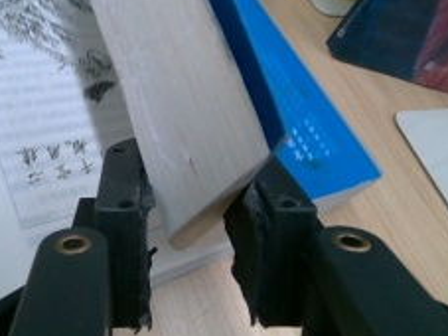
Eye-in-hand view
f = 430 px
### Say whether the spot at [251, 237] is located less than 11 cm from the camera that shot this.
Yes.

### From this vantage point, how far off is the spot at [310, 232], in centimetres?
8.0 cm.

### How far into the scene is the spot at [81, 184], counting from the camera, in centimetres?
14.5 cm.

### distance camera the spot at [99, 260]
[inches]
2.5 in.

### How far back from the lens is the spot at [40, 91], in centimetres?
15.9 cm.

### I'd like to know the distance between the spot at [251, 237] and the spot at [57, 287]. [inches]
1.5 in.

